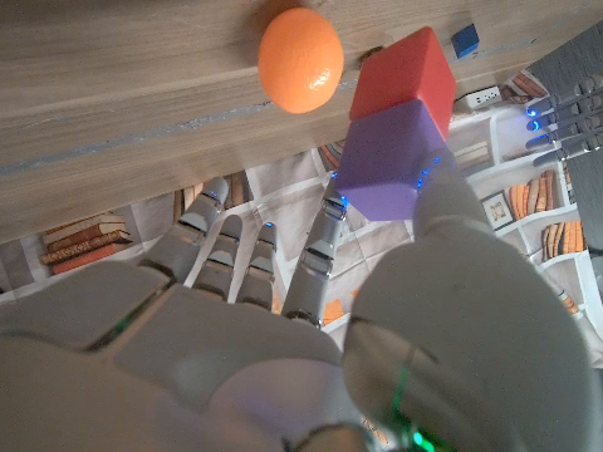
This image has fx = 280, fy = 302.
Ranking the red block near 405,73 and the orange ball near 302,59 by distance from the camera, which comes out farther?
the orange ball
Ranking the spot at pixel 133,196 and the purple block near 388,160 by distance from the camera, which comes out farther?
the spot at pixel 133,196
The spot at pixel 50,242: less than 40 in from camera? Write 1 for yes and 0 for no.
1
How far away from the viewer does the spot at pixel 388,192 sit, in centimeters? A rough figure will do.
13 cm
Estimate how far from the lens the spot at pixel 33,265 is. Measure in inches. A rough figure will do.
19 in
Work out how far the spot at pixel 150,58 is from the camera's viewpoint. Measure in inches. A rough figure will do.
9 in
